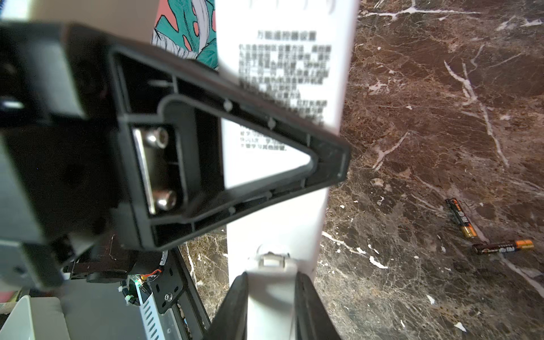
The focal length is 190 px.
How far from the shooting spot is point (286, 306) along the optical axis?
0.100 meters

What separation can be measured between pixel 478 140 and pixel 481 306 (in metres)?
0.180

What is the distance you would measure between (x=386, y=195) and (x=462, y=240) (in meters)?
0.088

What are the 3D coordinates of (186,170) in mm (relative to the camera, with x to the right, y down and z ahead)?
(-31, -2, 70)

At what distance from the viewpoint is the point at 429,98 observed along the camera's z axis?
0.284 m

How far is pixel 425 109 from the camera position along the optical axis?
28.1 cm

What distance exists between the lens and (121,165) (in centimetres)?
6.0

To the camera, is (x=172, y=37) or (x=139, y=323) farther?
(x=172, y=37)

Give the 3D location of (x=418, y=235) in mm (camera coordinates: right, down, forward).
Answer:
(184, 68, 236)

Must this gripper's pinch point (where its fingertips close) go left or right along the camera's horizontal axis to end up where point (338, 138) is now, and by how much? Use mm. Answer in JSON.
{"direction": "right", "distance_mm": 26}

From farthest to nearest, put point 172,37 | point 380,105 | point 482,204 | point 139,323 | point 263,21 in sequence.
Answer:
point 172,37 → point 139,323 → point 380,105 → point 482,204 → point 263,21

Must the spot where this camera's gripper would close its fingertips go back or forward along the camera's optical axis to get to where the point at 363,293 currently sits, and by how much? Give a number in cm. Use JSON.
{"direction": "forward", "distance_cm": 14.6}

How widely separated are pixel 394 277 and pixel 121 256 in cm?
39.7

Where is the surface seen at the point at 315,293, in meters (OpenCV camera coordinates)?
(0.018, 0.044, 0.076)

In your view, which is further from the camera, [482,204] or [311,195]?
[482,204]

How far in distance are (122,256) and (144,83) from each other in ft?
1.153

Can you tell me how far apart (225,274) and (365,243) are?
0.759 feet

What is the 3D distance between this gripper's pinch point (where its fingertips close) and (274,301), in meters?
0.012

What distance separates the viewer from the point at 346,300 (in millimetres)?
245

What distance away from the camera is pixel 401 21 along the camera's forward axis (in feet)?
1.149

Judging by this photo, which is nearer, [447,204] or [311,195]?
[311,195]

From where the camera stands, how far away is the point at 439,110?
0.893ft

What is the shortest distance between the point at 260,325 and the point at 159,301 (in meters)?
0.365

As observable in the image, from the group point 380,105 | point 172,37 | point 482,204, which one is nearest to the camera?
point 482,204

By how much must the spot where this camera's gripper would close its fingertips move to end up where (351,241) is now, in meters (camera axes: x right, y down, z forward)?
(0.114, 0.034, 0.171)

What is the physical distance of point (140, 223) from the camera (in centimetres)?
6.8

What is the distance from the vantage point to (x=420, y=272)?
223 mm
